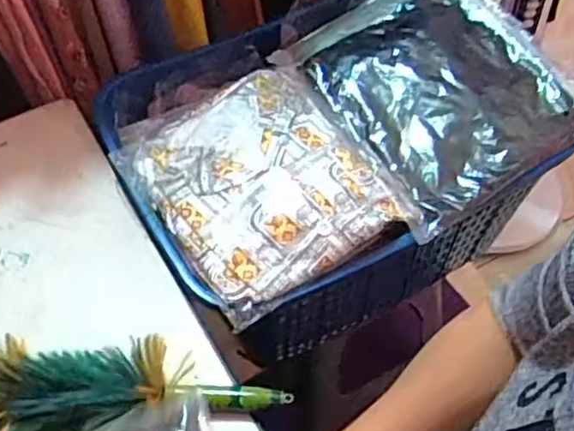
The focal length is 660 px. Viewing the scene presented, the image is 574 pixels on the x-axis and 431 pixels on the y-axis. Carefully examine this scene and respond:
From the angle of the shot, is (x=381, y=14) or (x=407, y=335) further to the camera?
(x=407, y=335)

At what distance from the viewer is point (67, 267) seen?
2.573ft

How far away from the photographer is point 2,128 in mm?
908

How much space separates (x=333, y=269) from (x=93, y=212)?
30.7 centimetres

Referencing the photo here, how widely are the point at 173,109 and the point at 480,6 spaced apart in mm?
449

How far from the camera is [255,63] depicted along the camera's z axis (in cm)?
97.2

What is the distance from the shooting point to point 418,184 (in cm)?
78.8

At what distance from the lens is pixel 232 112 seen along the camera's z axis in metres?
0.83

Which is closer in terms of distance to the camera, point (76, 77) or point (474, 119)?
point (474, 119)

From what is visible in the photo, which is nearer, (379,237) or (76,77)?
(379,237)

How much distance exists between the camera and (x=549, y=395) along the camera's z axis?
0.33 m

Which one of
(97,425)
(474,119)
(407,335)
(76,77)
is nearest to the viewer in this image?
(97,425)

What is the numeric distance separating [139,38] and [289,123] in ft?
1.34

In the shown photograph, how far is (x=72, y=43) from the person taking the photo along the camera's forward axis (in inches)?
40.98

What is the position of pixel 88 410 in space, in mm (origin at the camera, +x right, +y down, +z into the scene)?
(-193, 191, 643)

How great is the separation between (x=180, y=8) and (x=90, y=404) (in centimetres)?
66.5

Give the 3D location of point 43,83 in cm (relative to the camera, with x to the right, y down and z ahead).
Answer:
(-37.4, -20.2, 103.6)

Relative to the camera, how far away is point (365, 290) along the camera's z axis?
871mm

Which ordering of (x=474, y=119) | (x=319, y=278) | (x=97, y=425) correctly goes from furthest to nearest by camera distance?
(x=474, y=119)
(x=319, y=278)
(x=97, y=425)

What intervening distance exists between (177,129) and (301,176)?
0.19 m

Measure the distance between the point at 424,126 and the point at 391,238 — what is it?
0.15 m

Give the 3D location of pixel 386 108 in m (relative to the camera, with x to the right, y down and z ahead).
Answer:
(0.126, -0.135, 0.843)

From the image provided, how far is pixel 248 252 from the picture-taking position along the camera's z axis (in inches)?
28.81
